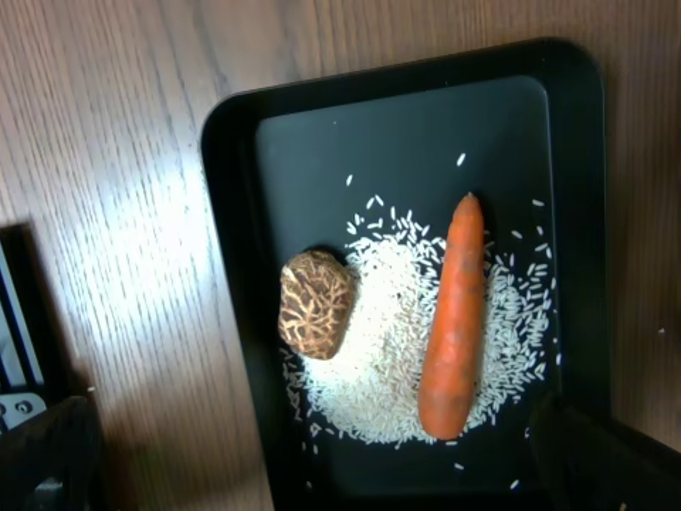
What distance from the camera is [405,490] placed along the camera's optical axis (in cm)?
30.4

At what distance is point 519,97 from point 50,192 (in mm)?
281

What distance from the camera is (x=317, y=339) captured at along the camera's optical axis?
0.844 feet

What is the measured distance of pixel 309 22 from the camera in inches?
9.58

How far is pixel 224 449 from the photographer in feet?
1.034

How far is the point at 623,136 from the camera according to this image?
0.243 meters

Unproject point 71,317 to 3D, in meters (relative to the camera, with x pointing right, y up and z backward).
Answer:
(-0.182, -0.042, -0.300)

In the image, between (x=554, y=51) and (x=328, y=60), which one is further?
(x=328, y=60)

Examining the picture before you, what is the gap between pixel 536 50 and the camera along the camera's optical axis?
0.693 feet

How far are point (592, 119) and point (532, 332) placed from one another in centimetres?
12.0

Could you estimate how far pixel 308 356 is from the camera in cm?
26.6

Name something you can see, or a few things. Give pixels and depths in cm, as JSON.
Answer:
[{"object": "carrot", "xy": [454, 320], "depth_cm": 24.9}, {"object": "black tray", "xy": [234, 286], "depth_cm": 24.8}]

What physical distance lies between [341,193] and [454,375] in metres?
0.117

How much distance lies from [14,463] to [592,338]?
0.251 meters

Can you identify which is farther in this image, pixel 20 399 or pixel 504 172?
pixel 20 399

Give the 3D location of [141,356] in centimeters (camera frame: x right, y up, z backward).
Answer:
(-13.5, -6.8, -30.3)

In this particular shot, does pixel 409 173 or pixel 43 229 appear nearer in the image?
pixel 409 173

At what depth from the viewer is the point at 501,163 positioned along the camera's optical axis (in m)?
0.249
